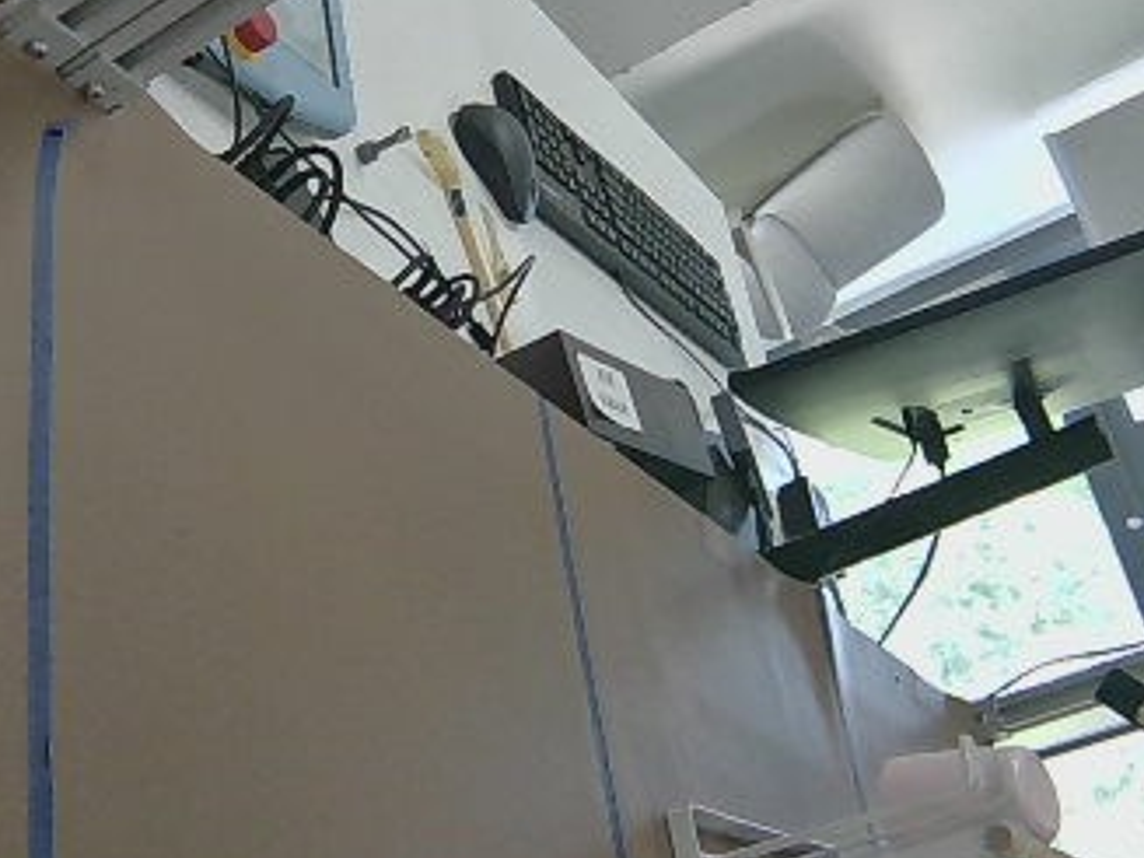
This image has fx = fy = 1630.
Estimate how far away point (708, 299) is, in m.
1.667
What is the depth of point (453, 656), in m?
0.759
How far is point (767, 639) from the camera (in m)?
1.138
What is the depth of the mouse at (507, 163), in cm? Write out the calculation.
True span: about 9.8 cm
Edge pixels: (468, 105), (534, 204)
Apparent span = sqrt((534 - 468)^2 + (204 - 105)^2) = 119 px
Depth = focal length * true span / apparent span = 1630 * 9.8 / 119 = 134.2 cm
